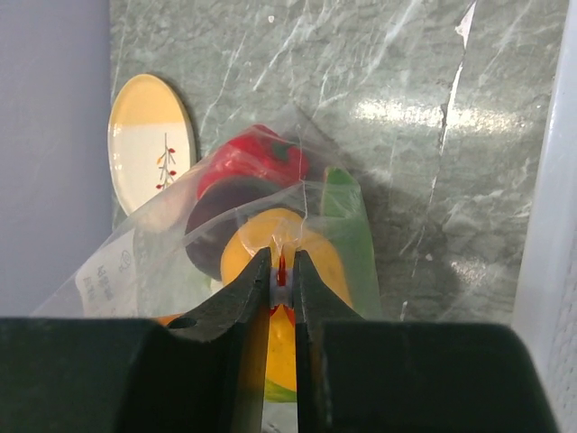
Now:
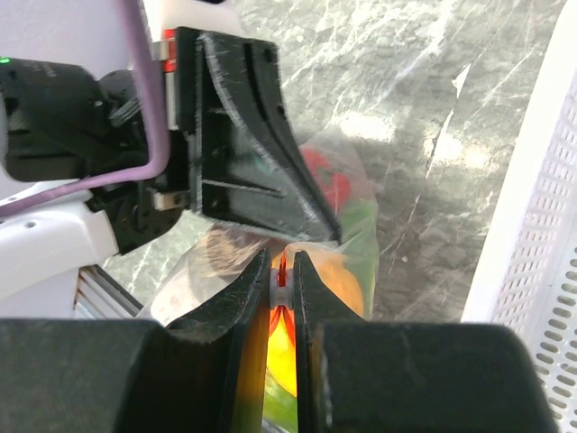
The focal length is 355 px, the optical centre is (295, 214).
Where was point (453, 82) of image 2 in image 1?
[457, 29]
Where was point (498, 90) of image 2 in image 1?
[517, 27]
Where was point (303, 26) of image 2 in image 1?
[272, 4]
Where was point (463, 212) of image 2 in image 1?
[495, 190]
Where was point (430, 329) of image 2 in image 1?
on the gripper
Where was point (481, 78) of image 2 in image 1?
[493, 15]
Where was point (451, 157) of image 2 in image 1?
[468, 123]
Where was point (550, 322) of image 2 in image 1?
out of view
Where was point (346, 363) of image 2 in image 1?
on the gripper
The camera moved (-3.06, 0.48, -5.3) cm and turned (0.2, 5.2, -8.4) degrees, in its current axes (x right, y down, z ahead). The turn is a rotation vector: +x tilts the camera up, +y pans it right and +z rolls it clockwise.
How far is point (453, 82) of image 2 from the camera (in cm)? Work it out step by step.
Match in image 1: (457, 29)
Lens distortion: small
With the camera's turn undone = (457, 29) rotated by (-0.2, -5.2, 8.4) degrees = (443, 60)
Disparity in y = 60 - 82 = -22 px
Pixels from centre = 60 - 214 = -154 px
Depth = (focal length * move down - pixels from centre * move ahead) / disparity = (355 * 0.48 - (-154) * (-5.3)) / (-22) = (170.4 - 816.2) / (-22) = -645.8 / (-22) = 29.4 cm
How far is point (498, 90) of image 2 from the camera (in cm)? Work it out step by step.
Match in image 1: (517, 27)
Lens distortion: small
With the camera's turn undone = (517, 27) rotated by (-0.2, -5.2, 8.4) degrees = (497, 69)
Disparity in y = 69 - 90 = -21 px
Pixels from centre = 69 - 214 = -145 px
Depth = (focal length * move down - pixels from centre * move ahead) / disparity = (355 * 0.48 - (-145) * (-5.3)) / (-21) = (170.4 - 768.5) / (-21) = -598.1 / (-21) = 28.5 cm
